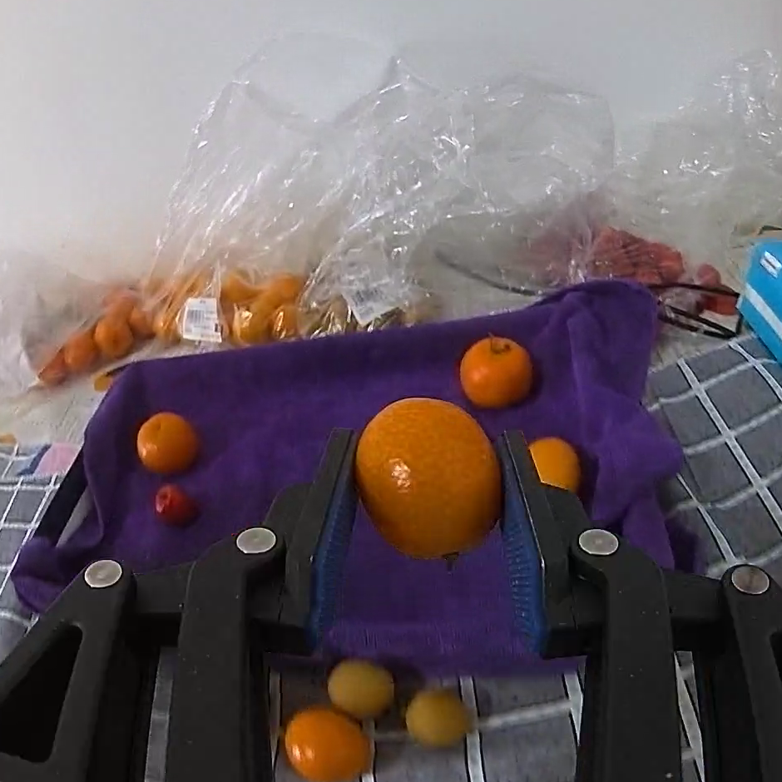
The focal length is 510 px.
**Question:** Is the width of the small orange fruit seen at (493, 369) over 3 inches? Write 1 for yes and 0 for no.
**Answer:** 0

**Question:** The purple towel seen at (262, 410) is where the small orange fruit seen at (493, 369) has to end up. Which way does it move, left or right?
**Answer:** left

